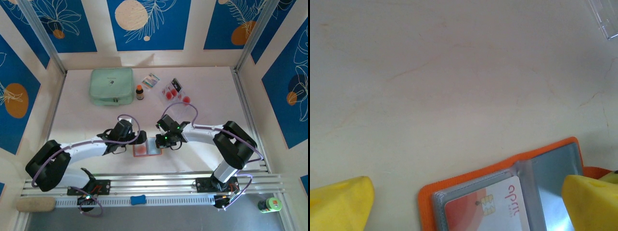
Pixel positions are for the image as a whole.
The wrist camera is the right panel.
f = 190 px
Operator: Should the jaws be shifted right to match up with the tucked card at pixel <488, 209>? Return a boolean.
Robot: True
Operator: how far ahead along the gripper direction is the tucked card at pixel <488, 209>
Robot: 14 millimetres
